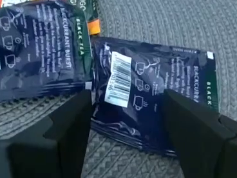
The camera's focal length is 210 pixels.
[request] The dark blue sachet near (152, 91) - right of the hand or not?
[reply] yep
